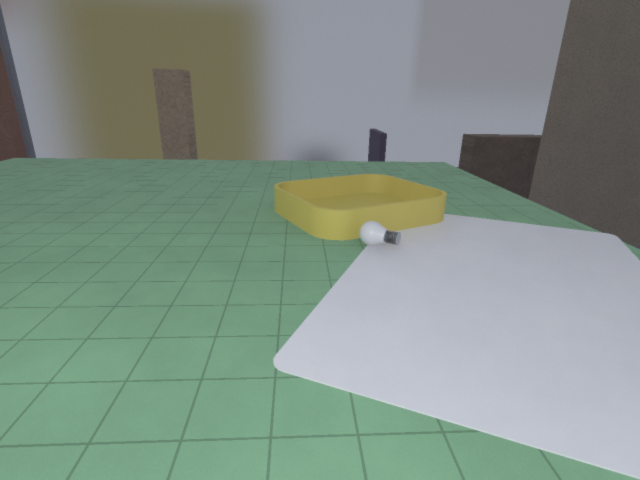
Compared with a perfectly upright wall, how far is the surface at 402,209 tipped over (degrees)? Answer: 0 degrees.
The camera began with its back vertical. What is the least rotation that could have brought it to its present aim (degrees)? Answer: 20 degrees.
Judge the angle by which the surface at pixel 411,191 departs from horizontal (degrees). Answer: 90 degrees.
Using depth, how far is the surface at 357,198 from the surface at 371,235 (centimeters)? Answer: 17 centimetres.
